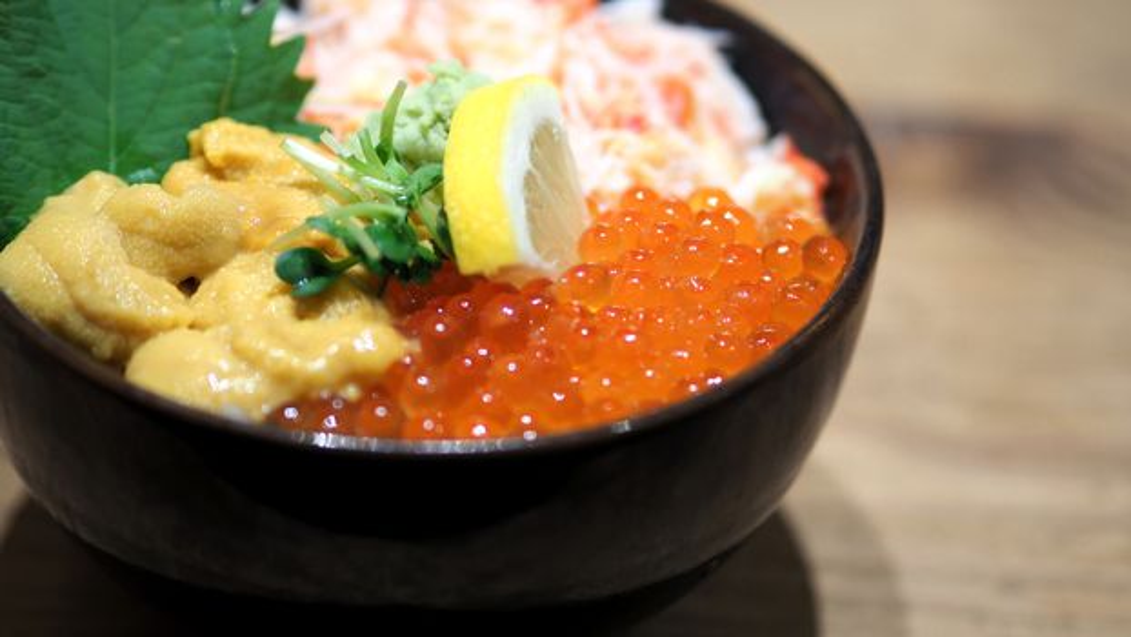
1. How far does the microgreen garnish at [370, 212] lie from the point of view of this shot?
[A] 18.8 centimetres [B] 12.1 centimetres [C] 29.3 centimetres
C
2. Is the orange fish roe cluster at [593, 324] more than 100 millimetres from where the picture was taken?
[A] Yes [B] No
A
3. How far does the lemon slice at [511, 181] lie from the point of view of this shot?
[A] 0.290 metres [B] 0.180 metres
A
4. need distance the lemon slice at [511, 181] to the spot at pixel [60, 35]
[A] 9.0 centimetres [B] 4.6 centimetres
A
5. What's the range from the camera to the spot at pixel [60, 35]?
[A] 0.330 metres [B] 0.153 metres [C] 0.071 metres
A
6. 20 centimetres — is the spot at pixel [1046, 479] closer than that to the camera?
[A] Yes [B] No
B
